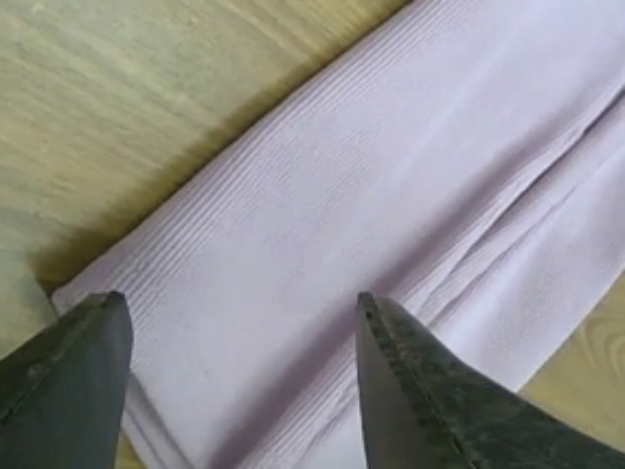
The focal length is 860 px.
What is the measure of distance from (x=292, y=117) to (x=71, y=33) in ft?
0.222

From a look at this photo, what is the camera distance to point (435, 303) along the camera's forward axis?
298 mm

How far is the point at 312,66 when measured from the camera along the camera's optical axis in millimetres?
231

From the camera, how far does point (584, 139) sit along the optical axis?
1.087ft

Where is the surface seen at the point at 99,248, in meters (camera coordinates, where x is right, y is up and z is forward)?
(-0.051, -0.003, 0.204)

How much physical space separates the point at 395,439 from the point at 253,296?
13.8cm

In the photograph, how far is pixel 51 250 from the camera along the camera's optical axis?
0.194 meters

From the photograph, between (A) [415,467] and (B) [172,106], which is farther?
(B) [172,106]

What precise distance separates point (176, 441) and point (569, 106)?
187 millimetres

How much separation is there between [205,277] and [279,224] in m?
0.027

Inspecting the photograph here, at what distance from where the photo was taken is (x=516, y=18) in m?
0.279

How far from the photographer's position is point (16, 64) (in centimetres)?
17.3

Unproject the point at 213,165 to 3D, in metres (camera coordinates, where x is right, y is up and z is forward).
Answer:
(-0.025, 0.017, 0.216)

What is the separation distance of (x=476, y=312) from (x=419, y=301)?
0.039 m

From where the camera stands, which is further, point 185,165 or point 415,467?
point 185,165

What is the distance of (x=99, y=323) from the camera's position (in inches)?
5.02

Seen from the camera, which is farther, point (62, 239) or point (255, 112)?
point (255, 112)

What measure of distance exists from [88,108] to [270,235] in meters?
0.068

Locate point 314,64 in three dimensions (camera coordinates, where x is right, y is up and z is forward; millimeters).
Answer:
(0, 46, 232)

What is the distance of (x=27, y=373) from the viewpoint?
103 millimetres

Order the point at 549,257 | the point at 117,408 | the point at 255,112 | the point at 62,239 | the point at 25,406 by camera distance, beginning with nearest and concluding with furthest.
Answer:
the point at 25,406 < the point at 117,408 < the point at 62,239 < the point at 255,112 < the point at 549,257

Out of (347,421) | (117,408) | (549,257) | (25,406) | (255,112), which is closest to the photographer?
(25,406)

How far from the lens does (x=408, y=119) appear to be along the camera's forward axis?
0.260m
